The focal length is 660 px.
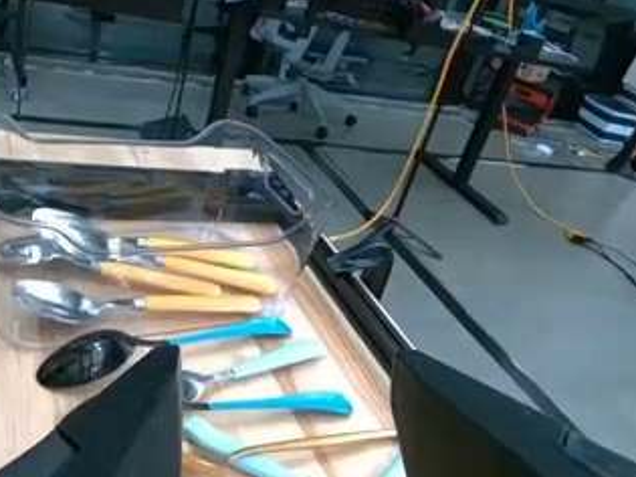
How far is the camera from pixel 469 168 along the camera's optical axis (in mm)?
3496

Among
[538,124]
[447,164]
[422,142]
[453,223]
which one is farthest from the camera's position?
[538,124]

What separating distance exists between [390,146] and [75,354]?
3477 millimetres

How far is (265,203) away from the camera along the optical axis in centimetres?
66.5

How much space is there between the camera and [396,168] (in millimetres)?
3512

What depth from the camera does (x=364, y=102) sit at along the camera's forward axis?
3868mm

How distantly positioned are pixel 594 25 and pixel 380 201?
109.78 inches

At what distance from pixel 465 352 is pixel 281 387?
1.83 metres

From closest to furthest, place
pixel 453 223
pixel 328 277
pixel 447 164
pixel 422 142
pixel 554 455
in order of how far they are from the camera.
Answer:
1. pixel 554 455
2. pixel 328 277
3. pixel 422 142
4. pixel 453 223
5. pixel 447 164

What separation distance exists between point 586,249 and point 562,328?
2.902 feet

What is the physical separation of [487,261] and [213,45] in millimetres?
1781

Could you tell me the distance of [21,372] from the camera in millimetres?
397

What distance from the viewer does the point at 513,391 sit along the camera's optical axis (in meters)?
2.08

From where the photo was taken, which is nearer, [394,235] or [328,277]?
[328,277]

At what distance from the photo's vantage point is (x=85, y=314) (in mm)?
445

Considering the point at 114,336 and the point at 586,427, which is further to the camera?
the point at 586,427

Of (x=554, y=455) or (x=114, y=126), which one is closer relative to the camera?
(x=554, y=455)

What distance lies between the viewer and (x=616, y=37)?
4.97 m

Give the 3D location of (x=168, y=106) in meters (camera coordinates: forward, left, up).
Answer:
(3.155, 0.735, 0.647)

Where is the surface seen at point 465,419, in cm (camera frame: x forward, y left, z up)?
(8.2, -1.8, -2.2)

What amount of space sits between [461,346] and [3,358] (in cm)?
196.8

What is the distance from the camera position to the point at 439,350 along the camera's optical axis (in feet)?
7.09

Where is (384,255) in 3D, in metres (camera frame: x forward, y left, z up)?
(0.630, -0.061, -0.017)
